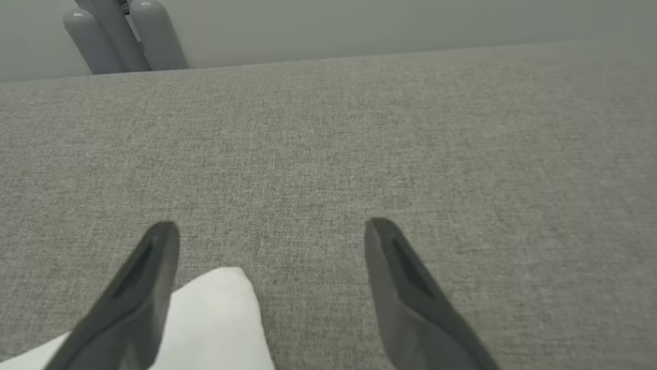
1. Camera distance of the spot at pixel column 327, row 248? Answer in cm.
It's roughly 15.0 centimeters from the lens.
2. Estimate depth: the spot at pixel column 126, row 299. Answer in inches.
Roughly 3.0 inches from the viewpoint.
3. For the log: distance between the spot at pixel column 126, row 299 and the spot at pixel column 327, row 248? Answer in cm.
~8.0 centimeters
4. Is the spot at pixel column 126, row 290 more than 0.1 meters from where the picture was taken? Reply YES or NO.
NO
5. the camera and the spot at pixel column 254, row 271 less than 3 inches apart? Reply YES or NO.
NO
